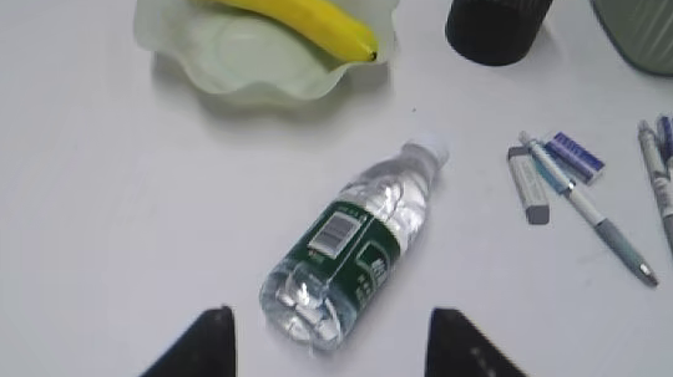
Question: Suppose the bottle located at [318, 290] and the eraser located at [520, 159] swapped positions. From the camera's view, which side of the eraser would the bottle located at [318, 290] sit on, left or right?
Answer: right

Question: If the arm carries something sideways from the eraser to the bottle located at [318, 290], which direction does it move across the picture, left or right?
Answer: left

Question: Sorting the white cap located at [425, 141] and the bottle located at [318, 290] by pixel row counted from the top, smallest first, which ends up first in the list: the white cap located at [425, 141] or the bottle located at [318, 290]?
Answer: the white cap

